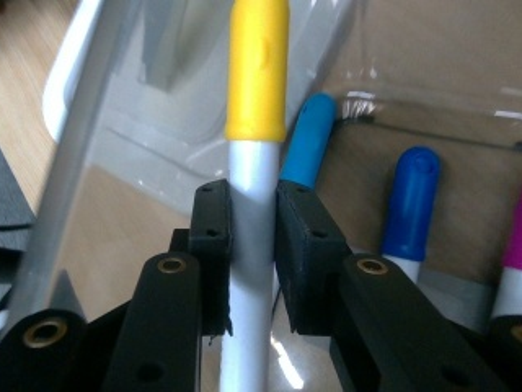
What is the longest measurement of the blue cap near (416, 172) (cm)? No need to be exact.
5 cm

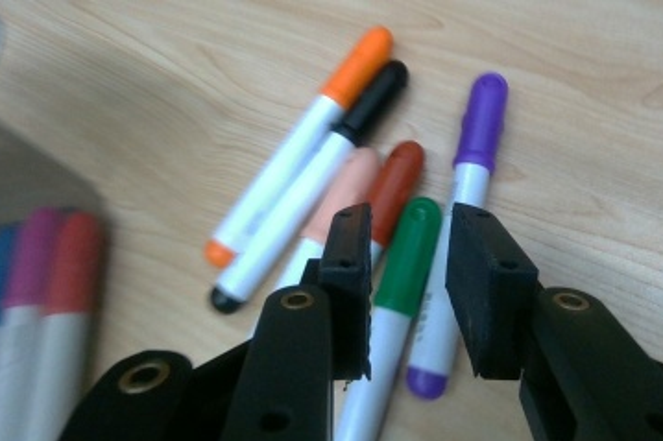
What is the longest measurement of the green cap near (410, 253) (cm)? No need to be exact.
4 cm

